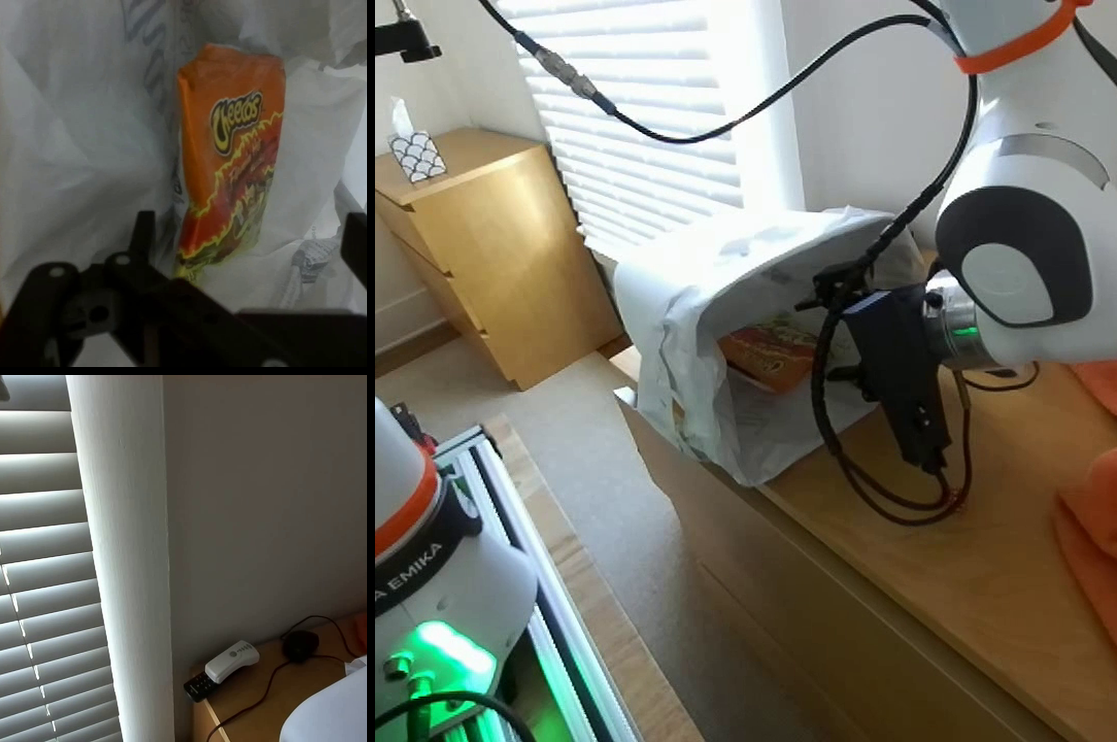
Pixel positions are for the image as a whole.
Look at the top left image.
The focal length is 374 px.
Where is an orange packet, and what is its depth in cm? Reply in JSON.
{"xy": [231, 148], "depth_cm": 18.4}
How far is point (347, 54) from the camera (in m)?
0.229
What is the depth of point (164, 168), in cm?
16.5
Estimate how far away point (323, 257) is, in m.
0.279
